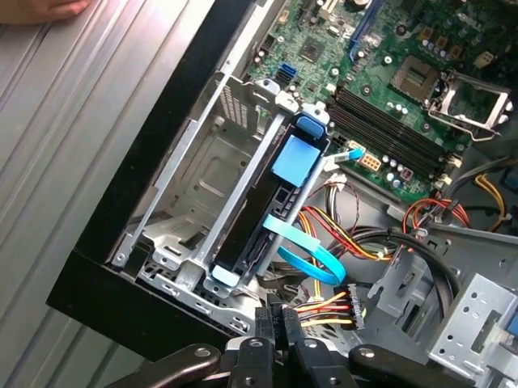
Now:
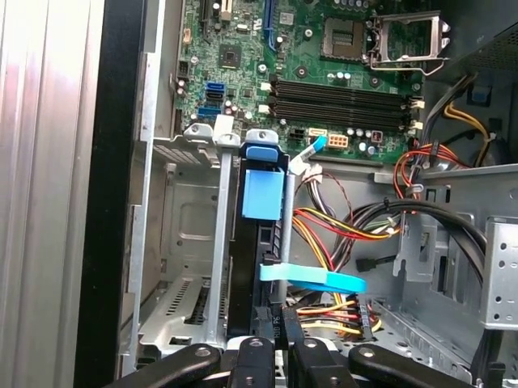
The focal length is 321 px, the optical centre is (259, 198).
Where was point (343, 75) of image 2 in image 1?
[401, 109]
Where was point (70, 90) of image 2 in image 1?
[164, 19]
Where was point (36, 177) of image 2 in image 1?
[103, 78]
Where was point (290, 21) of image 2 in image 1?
[377, 43]
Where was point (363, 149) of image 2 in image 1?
[389, 179]
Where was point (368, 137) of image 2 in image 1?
[398, 171]
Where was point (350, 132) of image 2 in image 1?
[385, 159]
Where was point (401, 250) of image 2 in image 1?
[384, 277]
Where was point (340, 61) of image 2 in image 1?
[403, 96]
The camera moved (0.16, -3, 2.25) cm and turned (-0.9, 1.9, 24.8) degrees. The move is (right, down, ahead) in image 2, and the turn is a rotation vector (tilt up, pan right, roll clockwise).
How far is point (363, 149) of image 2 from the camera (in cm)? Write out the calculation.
In image 1: (389, 179)
Lens distortion: small
Without the rotation = (389, 179) rotated by (0.9, -1.9, -24.8) degrees = (357, 124)
Parallax in y = 124 - 149 = -25 px
Pixels from centre = 124 - 198 = -74 px
Depth = (focal length × move down - pixels from centre × move ahead) / parallax = (321 × (-3) - (-74) × 2.25) / (-25) = (-963 - (-166.5)) / (-25) = -796.5 / (-25) = 31.9 cm
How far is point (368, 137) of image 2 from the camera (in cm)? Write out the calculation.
In image 1: (398, 171)
Lens distortion: small
Without the rotation = (398, 171) rotated by (0.9, -1.9, -24.8) degrees = (361, 113)
Parallax in y = 113 - 137 = -24 px
Pixels from centre = 113 - 198 = -85 px
Depth = (focal length × move down - pixels from centre × move ahead) / parallax = (321 × (-3) - (-85) × 2.25) / (-24) = (-963 - (-191.25)) / (-24) = -771.75 / (-24) = 32.2 cm
